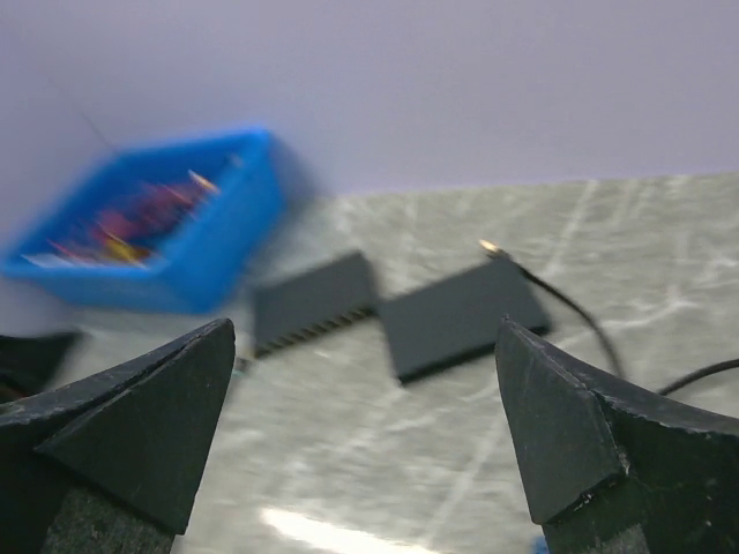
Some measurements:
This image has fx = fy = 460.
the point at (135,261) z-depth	66 cm
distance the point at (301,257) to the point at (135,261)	25 cm
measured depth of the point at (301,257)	64 cm
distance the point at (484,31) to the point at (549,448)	49 cm
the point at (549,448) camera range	10 cm
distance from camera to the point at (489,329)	43 cm
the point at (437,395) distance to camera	43 cm
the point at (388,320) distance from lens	48 cm
